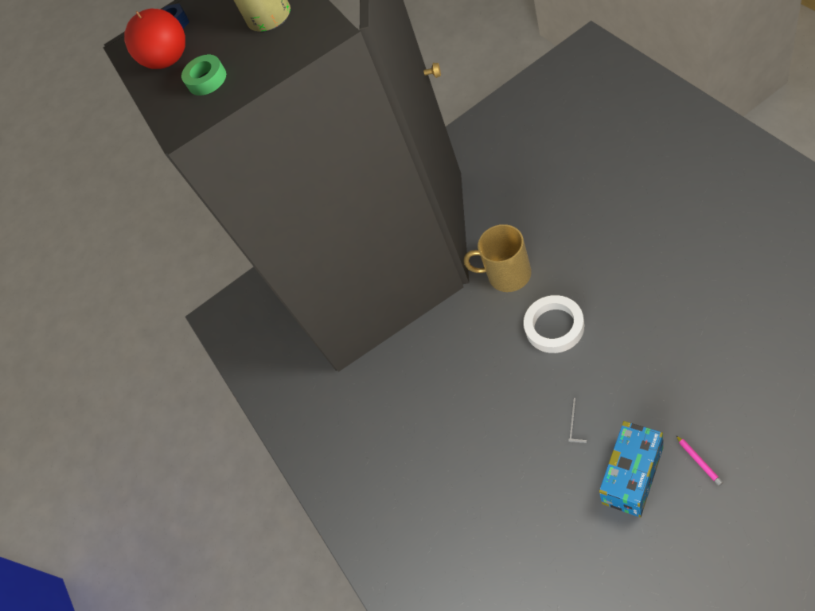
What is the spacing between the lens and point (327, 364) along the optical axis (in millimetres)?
1594

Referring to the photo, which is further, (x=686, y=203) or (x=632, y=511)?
(x=686, y=203)

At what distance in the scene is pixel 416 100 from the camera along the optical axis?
1.334m

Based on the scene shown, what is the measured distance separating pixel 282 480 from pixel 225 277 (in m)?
0.815

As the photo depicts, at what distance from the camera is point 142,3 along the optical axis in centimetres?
383.9

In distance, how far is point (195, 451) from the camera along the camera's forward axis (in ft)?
8.148

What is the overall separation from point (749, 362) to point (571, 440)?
331 millimetres

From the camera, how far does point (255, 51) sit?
3.609ft

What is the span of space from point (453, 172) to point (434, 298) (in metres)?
0.267

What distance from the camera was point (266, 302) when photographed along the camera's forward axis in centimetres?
171.6

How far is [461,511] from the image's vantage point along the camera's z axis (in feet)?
4.491

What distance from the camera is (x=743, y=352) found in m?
1.377

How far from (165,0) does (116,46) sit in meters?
2.903

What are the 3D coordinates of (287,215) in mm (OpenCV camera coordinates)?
(-183, -138, 1220)

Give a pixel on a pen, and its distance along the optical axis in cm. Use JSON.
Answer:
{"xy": [699, 461], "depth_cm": 129.4}

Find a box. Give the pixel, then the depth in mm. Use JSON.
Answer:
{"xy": [631, 468], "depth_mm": 1256}

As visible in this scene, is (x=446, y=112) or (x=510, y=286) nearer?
(x=510, y=286)

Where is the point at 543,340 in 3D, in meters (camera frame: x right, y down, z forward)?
(0.250, 0.065, 1.464)

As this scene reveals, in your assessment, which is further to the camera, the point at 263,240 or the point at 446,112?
the point at 446,112
